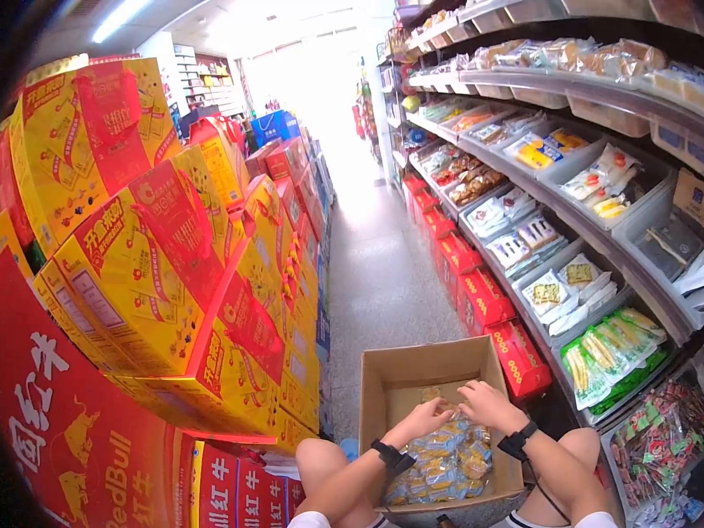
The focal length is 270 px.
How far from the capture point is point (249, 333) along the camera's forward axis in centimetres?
59.0

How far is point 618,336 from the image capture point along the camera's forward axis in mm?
372

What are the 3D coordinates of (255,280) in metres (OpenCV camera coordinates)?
(-0.256, 0.042, 0.680)

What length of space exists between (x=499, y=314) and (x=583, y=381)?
17.12 inches

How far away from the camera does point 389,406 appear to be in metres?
0.985

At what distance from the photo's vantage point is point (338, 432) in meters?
0.958

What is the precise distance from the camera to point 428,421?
45.9 cm

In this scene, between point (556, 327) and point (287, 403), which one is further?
point (287, 403)

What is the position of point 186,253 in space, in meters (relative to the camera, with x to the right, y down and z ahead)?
(-0.328, -0.023, 0.458)

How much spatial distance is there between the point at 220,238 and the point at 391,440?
1.935 feet

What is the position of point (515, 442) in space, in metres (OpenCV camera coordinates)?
(0.295, 0.334, 0.351)

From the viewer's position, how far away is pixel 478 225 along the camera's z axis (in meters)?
0.950

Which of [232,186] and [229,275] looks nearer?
[229,275]

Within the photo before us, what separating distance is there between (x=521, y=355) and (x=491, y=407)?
380mm

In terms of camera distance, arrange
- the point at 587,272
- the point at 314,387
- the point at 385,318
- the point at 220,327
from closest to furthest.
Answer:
the point at 220,327, the point at 587,272, the point at 314,387, the point at 385,318

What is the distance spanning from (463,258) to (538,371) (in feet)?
1.972

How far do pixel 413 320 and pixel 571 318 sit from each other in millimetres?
863

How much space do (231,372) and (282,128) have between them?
1.835 meters

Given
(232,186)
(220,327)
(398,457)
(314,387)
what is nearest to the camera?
(398,457)

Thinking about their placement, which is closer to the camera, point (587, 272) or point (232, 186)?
point (587, 272)

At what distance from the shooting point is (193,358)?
1.327ft

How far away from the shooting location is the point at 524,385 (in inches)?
23.71

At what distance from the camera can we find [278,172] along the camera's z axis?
1471 mm
